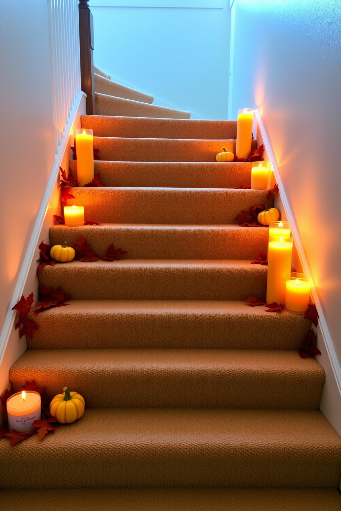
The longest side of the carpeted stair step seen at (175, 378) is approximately 0.9m.
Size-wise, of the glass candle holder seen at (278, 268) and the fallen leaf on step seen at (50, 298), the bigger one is the glass candle holder.
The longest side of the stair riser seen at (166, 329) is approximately 0.8m.
